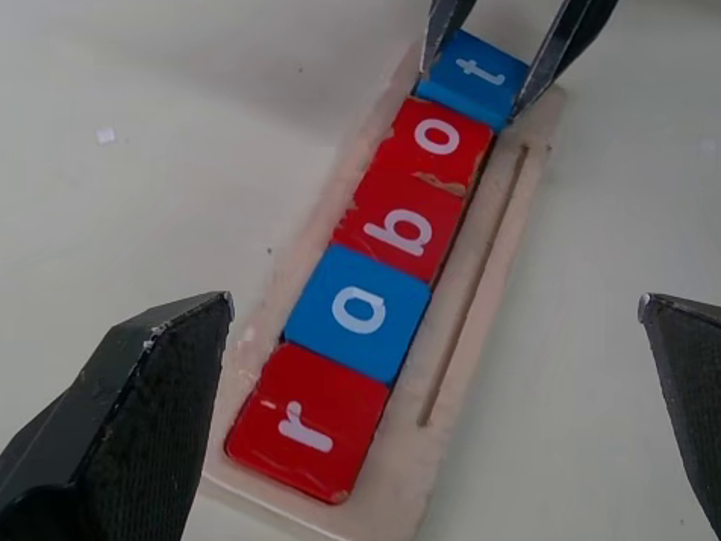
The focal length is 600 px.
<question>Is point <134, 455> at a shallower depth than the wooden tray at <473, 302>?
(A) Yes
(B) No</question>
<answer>(A)</answer>
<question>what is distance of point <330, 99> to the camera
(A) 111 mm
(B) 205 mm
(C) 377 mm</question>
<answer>(B)</answer>
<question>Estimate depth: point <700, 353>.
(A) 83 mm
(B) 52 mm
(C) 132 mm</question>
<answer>(A)</answer>
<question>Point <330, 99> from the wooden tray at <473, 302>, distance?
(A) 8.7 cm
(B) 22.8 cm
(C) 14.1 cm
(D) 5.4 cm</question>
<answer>(A)</answer>
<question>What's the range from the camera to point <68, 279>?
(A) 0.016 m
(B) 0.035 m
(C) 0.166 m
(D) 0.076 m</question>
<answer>(C)</answer>
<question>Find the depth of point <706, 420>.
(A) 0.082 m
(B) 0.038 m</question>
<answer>(A)</answer>
